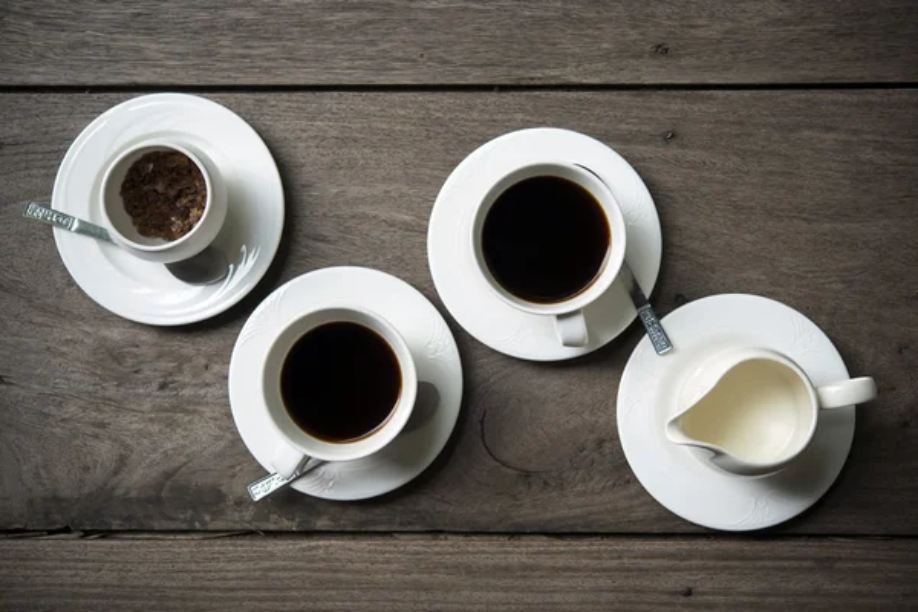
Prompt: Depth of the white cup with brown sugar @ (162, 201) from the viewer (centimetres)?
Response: 67

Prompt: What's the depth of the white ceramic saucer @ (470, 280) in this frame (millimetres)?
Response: 673

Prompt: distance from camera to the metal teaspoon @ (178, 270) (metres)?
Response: 0.67

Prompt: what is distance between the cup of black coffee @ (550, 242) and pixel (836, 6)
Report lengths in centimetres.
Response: 24

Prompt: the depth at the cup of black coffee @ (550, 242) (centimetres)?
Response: 66

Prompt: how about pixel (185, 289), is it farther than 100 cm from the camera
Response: No

